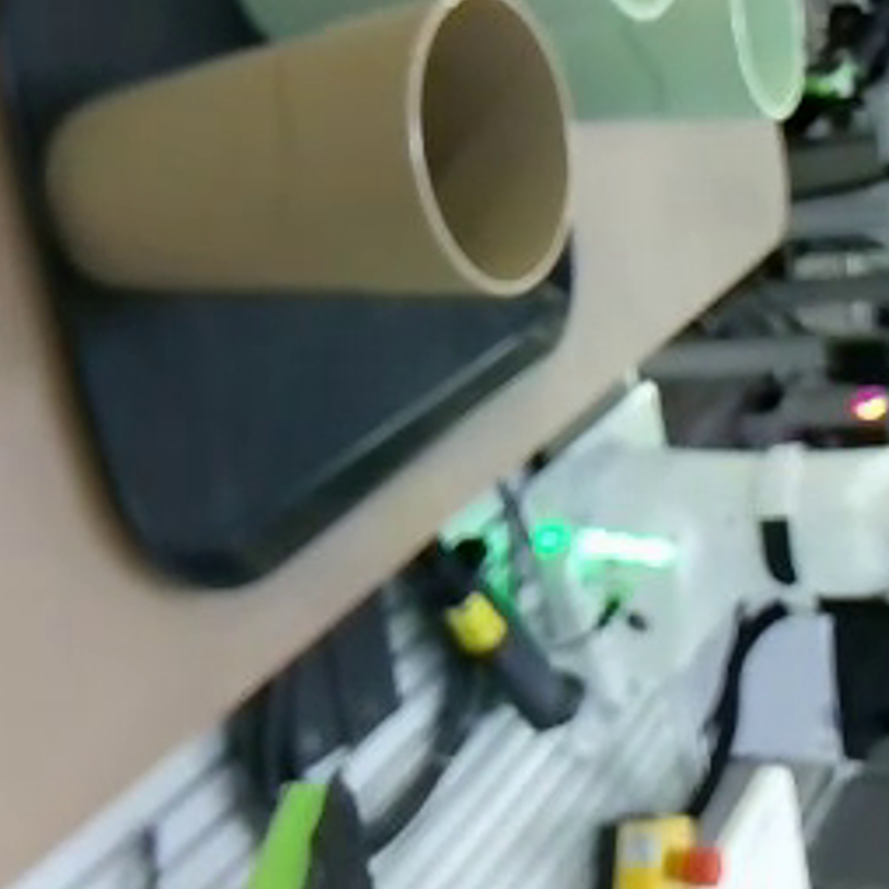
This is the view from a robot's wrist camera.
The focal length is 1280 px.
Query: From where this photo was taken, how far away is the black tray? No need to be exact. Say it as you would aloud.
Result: forty-eight centimetres
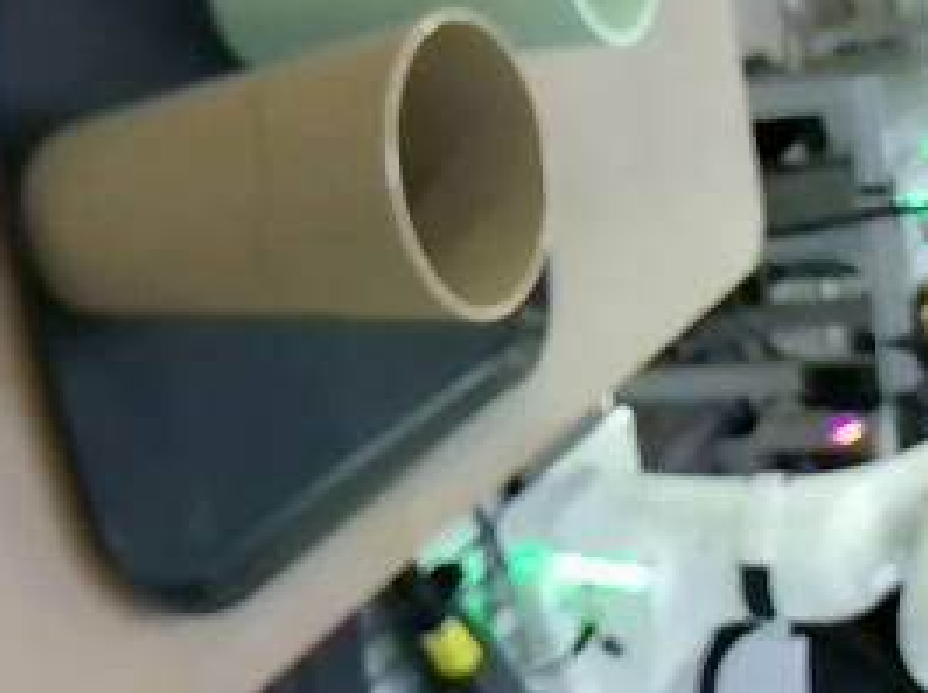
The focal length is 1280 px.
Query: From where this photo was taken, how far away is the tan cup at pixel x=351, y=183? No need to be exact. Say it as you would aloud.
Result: thirty-two centimetres
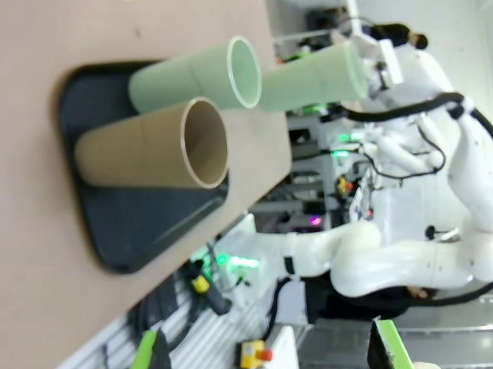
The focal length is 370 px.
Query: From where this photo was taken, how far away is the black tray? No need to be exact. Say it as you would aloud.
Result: forty-eight centimetres
